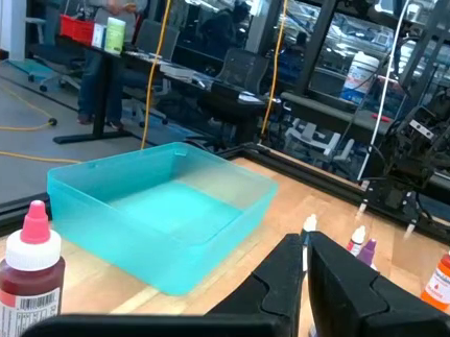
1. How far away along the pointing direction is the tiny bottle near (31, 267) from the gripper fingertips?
roughly 7.5 cm
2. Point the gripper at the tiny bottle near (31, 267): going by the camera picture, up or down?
down
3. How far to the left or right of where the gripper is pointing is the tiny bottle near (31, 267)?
15.4 cm to the left
